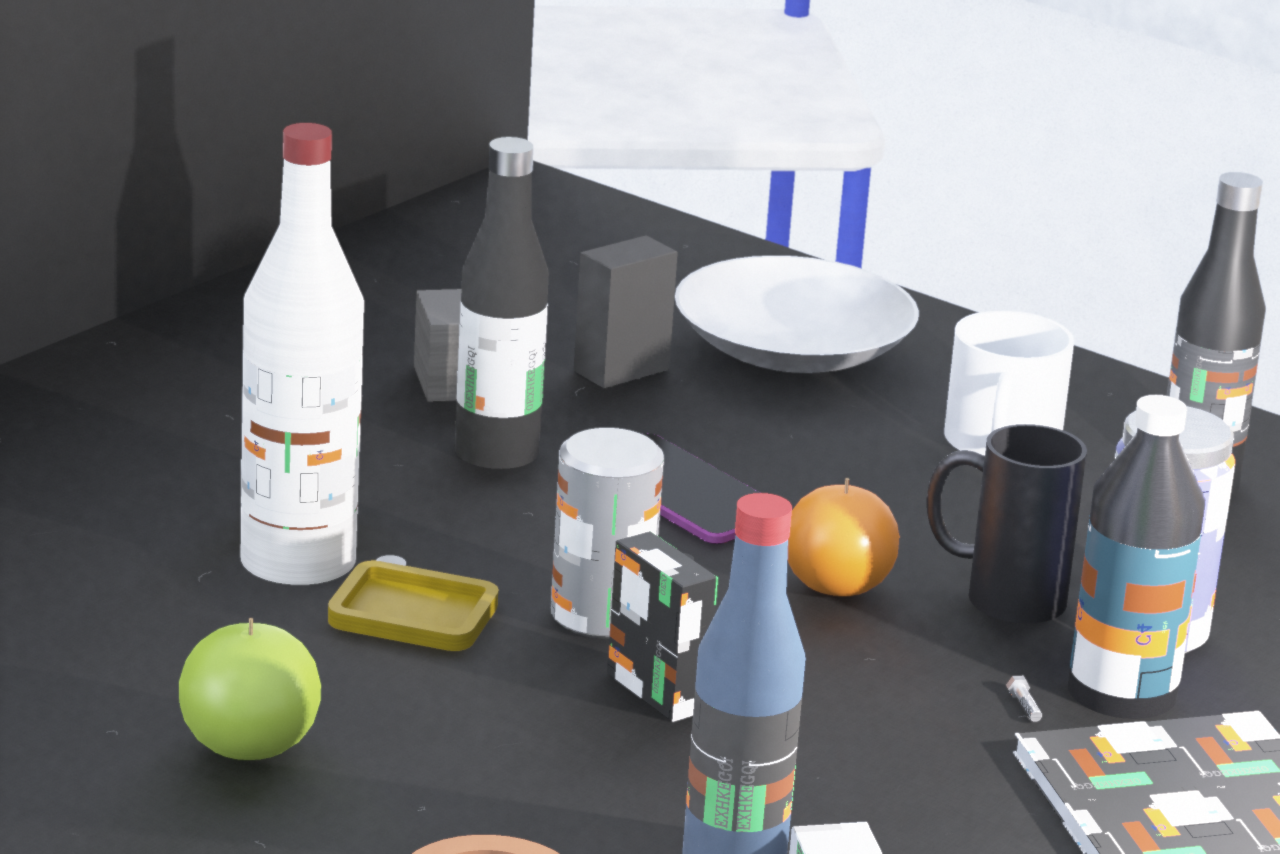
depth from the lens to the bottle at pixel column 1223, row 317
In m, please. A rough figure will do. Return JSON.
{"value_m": 2.4}

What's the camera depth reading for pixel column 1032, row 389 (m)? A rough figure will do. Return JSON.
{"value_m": 2.5}

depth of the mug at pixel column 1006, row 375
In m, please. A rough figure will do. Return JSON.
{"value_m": 2.5}

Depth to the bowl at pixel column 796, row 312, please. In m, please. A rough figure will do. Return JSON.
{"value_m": 2.7}

